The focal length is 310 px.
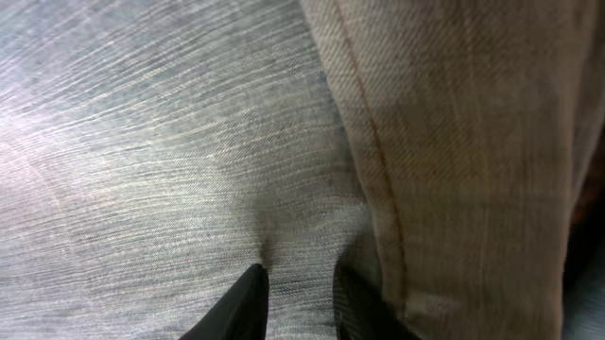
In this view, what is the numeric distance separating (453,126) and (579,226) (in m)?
0.039

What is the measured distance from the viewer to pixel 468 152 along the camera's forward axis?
0.068 m

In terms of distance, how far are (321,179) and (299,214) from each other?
0.013 meters

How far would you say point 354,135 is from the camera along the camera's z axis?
0.071 meters

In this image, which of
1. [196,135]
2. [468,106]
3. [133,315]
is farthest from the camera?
[133,315]

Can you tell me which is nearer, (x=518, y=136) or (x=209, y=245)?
(x=518, y=136)

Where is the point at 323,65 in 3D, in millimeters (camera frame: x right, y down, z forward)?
(5, -22, 66)

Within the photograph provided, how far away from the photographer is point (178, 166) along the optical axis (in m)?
0.092

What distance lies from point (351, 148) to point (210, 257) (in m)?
0.062

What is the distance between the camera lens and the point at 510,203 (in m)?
0.070

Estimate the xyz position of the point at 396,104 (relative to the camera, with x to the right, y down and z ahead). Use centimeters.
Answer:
(2.1, -1.4, 6.6)

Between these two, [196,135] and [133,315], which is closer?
[196,135]

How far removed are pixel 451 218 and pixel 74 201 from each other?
0.123m

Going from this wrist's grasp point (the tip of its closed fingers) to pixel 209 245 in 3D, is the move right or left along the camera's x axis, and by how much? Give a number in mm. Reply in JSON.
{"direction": "left", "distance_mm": 30}

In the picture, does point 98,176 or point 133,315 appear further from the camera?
point 133,315

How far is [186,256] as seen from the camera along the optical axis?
106 mm

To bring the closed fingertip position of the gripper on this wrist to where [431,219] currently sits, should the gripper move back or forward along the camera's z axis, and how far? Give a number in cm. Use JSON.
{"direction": "back", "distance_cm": 2.0}

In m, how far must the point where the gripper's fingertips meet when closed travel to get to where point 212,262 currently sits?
0.031

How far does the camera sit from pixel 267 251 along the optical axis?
3.71 inches

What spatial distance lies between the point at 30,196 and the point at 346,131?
121 mm

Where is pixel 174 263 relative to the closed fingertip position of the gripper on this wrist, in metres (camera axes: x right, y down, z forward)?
(-0.044, -0.001, 0.014)

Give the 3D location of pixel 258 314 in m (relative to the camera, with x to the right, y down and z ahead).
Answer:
(-0.011, 0.039, 0.081)

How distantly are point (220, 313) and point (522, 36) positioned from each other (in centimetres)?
8.0

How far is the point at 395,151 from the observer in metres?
0.070

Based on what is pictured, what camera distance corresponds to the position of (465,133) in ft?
0.217

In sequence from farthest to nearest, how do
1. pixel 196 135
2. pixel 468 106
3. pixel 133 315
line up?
pixel 133 315 > pixel 196 135 > pixel 468 106

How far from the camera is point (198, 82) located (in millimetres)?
76
